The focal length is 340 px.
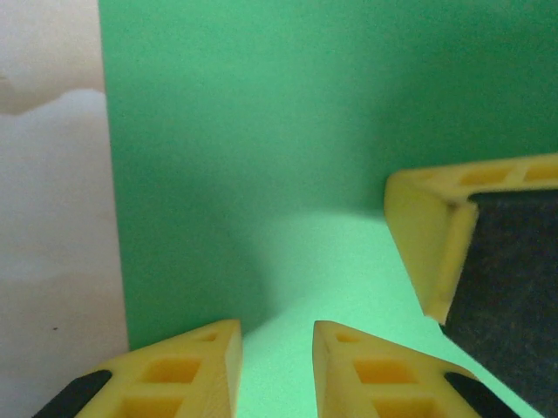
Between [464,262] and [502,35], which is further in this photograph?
[502,35]

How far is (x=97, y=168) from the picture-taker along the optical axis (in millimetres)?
66

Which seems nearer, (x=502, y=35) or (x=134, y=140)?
(x=134, y=140)

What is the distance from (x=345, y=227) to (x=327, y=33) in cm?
5.1

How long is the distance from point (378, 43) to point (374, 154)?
29 millimetres

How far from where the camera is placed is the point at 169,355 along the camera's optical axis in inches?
2.82

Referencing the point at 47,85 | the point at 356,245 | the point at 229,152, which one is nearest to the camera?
the point at 47,85

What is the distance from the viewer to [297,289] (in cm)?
9.4

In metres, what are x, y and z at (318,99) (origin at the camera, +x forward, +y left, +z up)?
(0.087, -0.012, 0.029)

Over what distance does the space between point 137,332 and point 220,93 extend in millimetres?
57

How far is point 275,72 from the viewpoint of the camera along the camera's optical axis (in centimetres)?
8.1

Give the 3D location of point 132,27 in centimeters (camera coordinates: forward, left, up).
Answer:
(6.4, 2.7, 3.5)

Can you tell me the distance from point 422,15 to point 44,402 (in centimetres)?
13.1

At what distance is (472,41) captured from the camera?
10.3 centimetres

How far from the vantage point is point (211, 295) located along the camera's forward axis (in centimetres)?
8.4

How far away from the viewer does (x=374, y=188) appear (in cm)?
9.9

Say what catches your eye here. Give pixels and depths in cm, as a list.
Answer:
- flat sheet (262,131): 8.2 cm

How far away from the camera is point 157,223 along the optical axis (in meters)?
0.074
